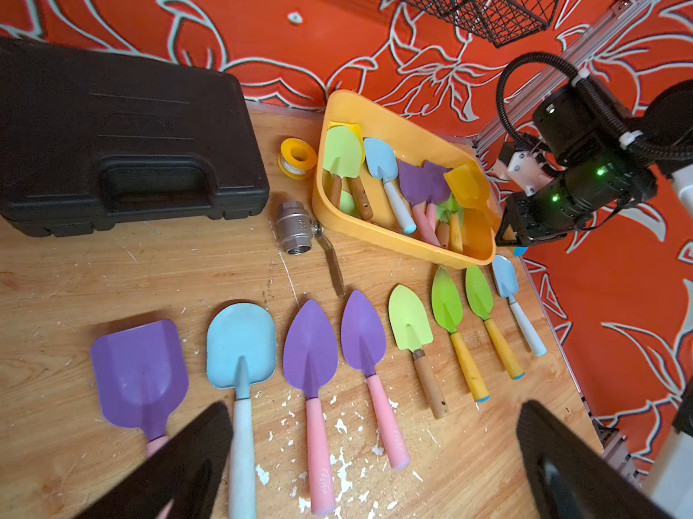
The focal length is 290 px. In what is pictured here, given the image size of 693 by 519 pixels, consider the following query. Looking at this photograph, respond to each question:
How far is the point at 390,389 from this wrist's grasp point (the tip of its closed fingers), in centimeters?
35.1

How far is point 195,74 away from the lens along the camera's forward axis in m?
0.394

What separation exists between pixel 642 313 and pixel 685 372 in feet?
0.366

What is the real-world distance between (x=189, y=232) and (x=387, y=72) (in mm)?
432

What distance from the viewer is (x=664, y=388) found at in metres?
0.523

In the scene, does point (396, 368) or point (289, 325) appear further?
point (396, 368)

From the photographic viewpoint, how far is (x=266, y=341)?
0.365m

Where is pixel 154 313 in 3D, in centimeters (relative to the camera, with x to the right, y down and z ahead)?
(-20.8, 5.5, 34.1)

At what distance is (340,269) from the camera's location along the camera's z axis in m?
0.455

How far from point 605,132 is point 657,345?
50.0 centimetres

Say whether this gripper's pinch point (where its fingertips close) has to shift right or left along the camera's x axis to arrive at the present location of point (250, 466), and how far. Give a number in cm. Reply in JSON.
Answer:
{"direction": "left", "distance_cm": 10.4}

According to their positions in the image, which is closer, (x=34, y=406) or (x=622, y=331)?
(x=34, y=406)

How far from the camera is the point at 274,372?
0.367 meters

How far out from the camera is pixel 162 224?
0.374 m

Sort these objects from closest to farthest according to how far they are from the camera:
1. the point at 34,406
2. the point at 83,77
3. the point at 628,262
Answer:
the point at 34,406 < the point at 83,77 < the point at 628,262

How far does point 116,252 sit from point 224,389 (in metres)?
0.184

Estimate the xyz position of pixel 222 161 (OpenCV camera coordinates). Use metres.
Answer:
(-0.147, -0.111, 0.364)

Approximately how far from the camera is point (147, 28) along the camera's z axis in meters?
0.389

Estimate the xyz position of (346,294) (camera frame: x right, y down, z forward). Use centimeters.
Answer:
(0.3, 4.9, 44.3)

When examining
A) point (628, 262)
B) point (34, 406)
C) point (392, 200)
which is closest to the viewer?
point (34, 406)

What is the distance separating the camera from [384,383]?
1.371ft

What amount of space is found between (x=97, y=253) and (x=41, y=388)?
0.124 meters

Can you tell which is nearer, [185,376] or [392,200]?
[185,376]

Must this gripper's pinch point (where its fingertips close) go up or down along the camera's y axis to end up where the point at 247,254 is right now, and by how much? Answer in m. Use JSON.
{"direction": "up", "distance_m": 0.055}

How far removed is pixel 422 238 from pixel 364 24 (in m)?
0.334

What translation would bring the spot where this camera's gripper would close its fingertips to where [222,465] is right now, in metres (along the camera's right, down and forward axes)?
(-0.048, 0.014, 0.004)

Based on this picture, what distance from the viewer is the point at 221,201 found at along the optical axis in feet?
1.183
